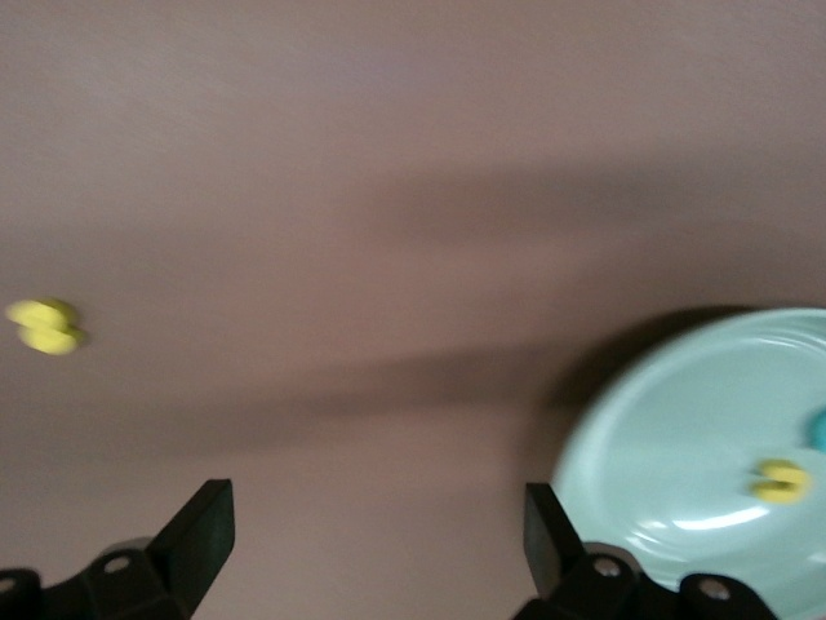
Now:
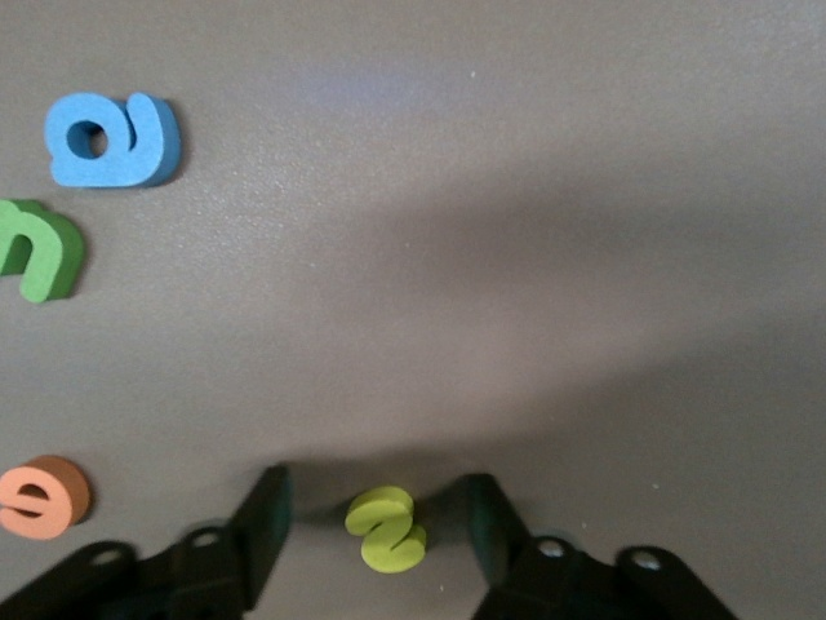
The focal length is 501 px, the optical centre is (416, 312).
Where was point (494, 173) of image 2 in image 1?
[90, 91]
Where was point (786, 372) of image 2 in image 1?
[275, 250]
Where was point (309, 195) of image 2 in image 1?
out of view
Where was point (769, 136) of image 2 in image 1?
[259, 101]
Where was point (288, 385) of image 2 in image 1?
out of view
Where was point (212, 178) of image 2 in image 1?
out of view
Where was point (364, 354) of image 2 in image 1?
[8, 198]
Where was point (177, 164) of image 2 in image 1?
out of view
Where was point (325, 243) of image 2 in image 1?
out of view
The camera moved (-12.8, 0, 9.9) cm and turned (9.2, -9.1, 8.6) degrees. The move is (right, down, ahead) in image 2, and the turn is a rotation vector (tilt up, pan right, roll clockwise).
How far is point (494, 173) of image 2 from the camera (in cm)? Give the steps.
Match in image 1: (90, 91)
Lens distortion: small
Without the rotation = (90, 91) rotated by (-9.2, 9.1, -8.6) degrees = (186, 234)
Disparity in x = 186 - 494 = -308 px
Pixels from centre = 186 - 416 = -230 px
Depth = (focal length · move right - pixels from centre · move ahead) / disparity = (501 · (-12.8) - (-230) · 9.9) / (-308) = (-6412.8 - (-2277)) / (-308) = -4135.8 / (-308) = 13.4 cm
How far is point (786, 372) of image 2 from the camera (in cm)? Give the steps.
Match in image 1: (275, 250)
Lens distortion: small
Without the rotation = (275, 250) rotated by (-9.2, 9.1, -8.6) degrees = (357, 346)
Disparity in x = 357 - 786 = -429 px
Pixels from centre = 357 - 416 = -59 px
Depth = (focal length · move right - pixels from centre · move ahead) / disparity = (501 · (-12.8) - (-59) · 9.9) / (-429) = (-6412.8 - (-584.1)) / (-429) = -5828.7 / (-429) = 13.6 cm
